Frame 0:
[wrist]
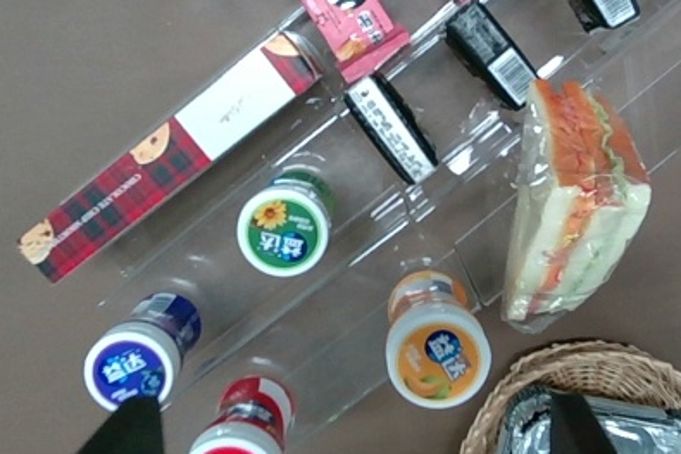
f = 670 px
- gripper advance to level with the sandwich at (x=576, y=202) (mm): 168
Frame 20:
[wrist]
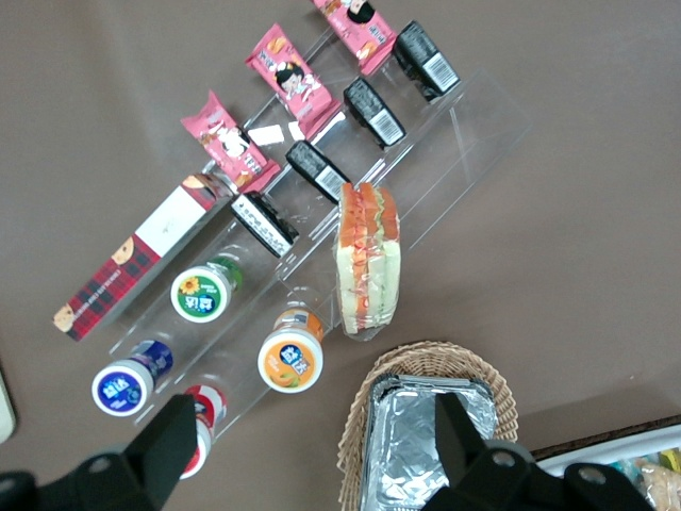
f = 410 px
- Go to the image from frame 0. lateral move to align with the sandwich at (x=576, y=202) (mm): 92 right
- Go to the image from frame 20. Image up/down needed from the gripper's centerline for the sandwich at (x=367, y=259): up
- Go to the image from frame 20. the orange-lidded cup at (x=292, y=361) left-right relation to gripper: left
